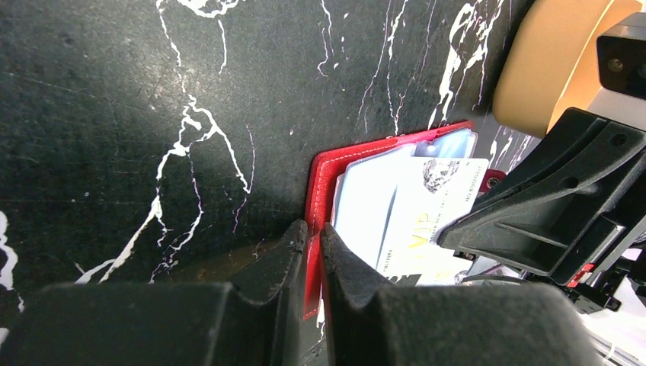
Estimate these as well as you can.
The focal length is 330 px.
**Question:** Order the spot at column 51, row 123 and the whitish credit card at column 430, row 210 by distance to the camera: which is closest?
**Answer:** spot at column 51, row 123

**Question:** Q: distance between the spot at column 459, row 107 and the whitish credit card at column 430, row 210? [metres] Leave out the unit.
**Answer:** 0.07

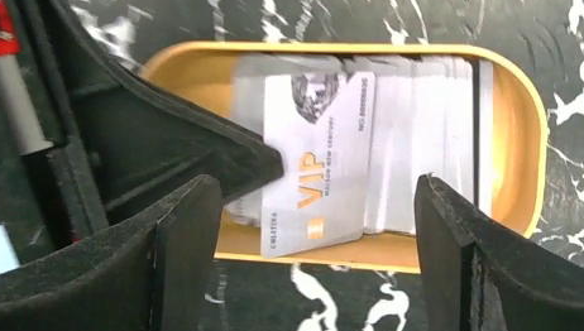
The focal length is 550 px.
**Question:** Order the tray at column 525, row 130 and the spot at column 462, row 321 by distance to the camera: which is closest?
**Answer:** spot at column 462, row 321

**Question:** Q: distance between the tray at column 525, row 130 and the grey VIP card at column 319, row 156? [metres] Leave out the unit.
**Answer:** 0.10

